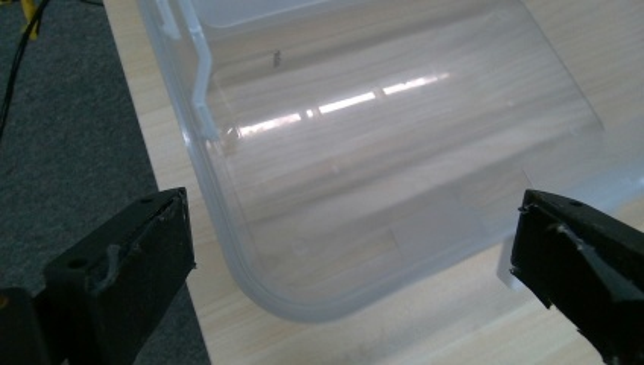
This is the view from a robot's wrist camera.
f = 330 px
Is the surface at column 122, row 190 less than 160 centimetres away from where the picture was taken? yes
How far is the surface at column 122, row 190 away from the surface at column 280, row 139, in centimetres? About 72.7 centimetres.
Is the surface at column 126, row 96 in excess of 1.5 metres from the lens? no
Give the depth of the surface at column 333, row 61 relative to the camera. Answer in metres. Somewhere near 0.264 metres.
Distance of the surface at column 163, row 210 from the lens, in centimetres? Approximately 7.8 centimetres.
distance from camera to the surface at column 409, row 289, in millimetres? Close to 226 millimetres.
